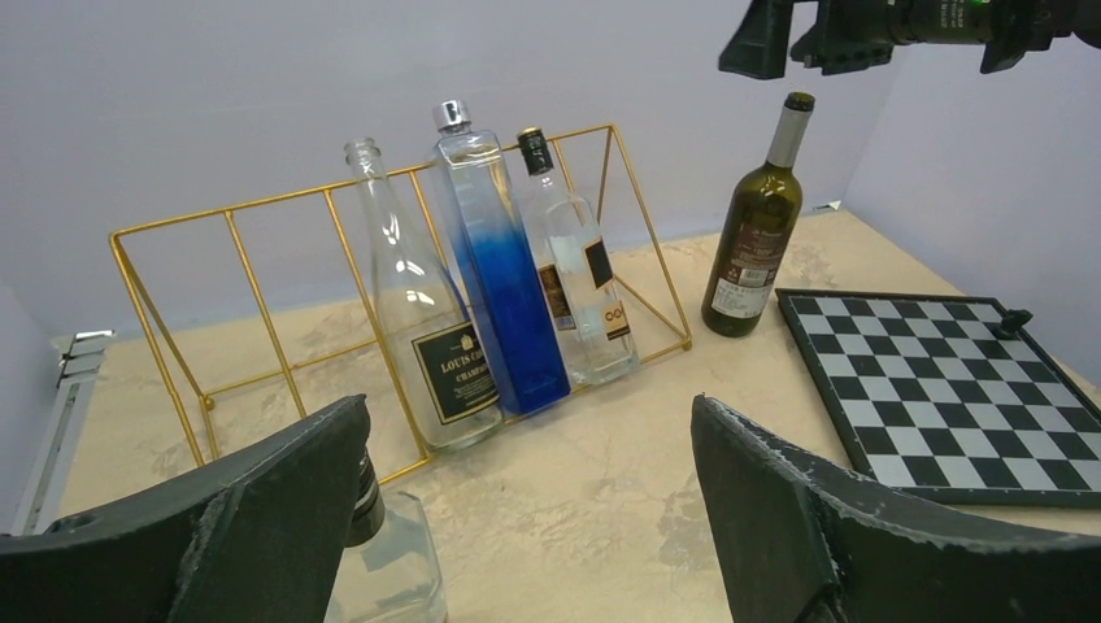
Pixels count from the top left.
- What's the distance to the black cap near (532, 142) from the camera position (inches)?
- approx. 23.2 inches
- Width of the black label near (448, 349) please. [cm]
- approx. 5.7 centimeters
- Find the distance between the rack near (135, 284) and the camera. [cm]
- approx. 47.2 centimeters
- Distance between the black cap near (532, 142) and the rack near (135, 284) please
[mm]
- approx. 388 millimeters
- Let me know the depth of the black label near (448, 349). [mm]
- approx. 497 millimeters
